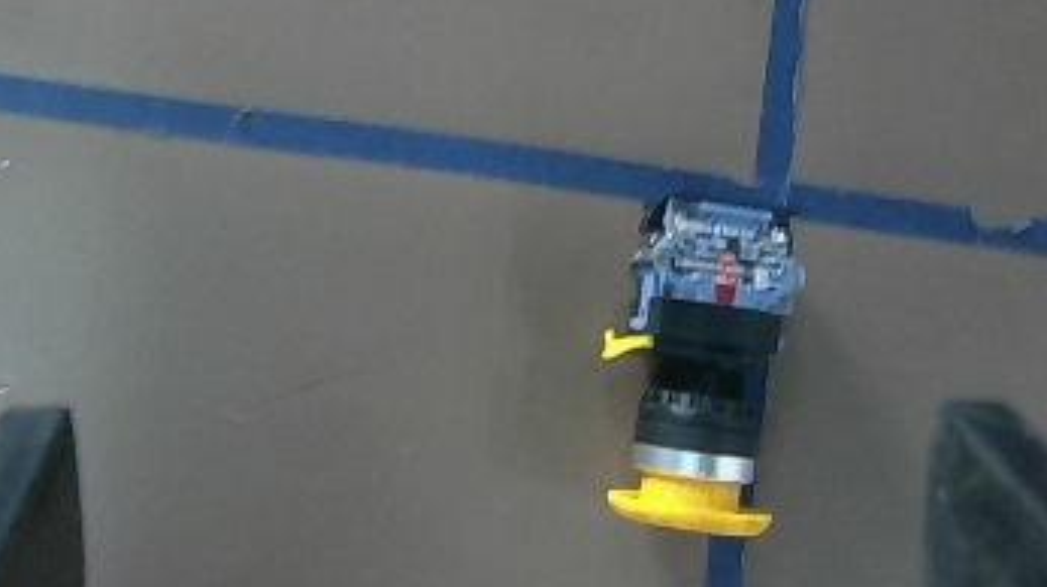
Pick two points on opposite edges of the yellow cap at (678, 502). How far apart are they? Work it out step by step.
Physical size ≈ 3.8 cm
Opposite edges: (609, 493), (771, 515)
Size in the image = √((771 − 609)² + (515 − 493)²) = 163 px
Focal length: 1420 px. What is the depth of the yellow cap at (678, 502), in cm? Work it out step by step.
Distance = focal length × physical size ÷ size in the image = 1420 × 3.8 ÷ 163 = 33.1 cm
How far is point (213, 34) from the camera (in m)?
0.362
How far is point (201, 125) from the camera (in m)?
0.359
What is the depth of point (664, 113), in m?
0.367
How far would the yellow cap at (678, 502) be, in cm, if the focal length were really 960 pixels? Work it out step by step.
Distance = focal length × physical size ÷ size in the image = 960 × 3.8 ÷ 163 = 22.4 cm
